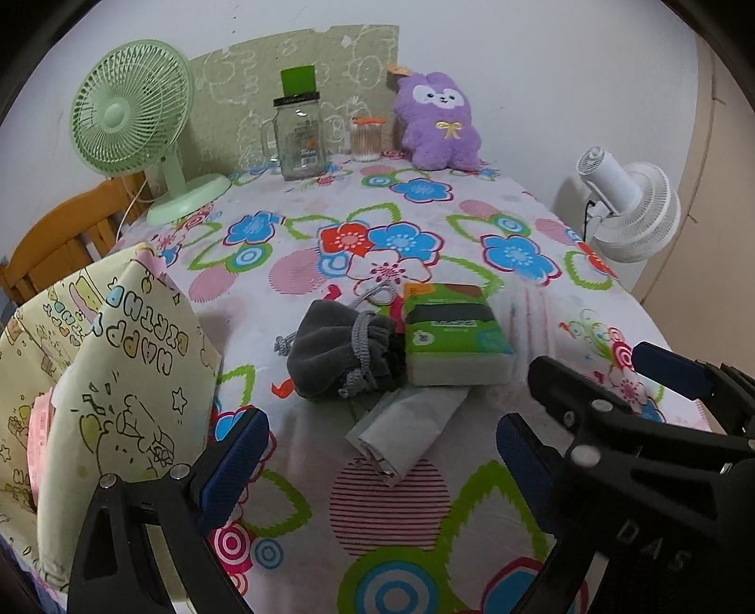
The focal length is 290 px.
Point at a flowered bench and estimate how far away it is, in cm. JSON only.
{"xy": [472, 222], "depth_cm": 29.0}
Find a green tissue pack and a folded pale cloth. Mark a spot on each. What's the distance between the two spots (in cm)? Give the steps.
Green tissue pack: at (451, 338), depth ≈ 13.7 cm
Folded pale cloth: at (406, 432), depth ≈ 12.7 cm
Offset in the image plane ≈ 4.8 cm
Depth offset = 13.7 − 12.7 = 1.0 cm
Straight-line distance = √(offset in the image plane² + depth offset²) = √(4.8² + 1.0²) = 4.9 cm
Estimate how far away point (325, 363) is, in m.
0.140
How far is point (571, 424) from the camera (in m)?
0.072
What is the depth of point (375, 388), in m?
0.148
